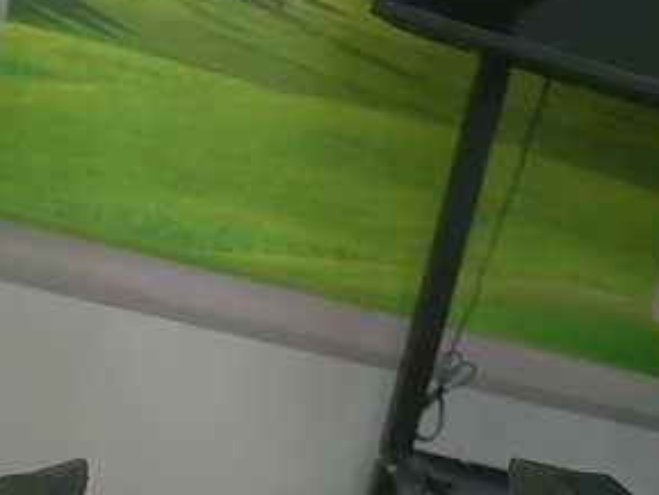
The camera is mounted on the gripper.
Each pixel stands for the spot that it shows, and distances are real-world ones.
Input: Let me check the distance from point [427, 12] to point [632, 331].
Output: 2 ft
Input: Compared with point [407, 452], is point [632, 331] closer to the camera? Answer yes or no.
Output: no
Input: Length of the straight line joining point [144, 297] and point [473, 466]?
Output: 2 ft
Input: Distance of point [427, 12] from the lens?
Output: 4 ft
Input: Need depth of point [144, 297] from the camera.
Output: 4 ft
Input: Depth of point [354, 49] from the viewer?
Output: 5 ft
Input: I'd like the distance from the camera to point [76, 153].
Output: 4 ft
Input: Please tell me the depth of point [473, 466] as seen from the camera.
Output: 4 ft
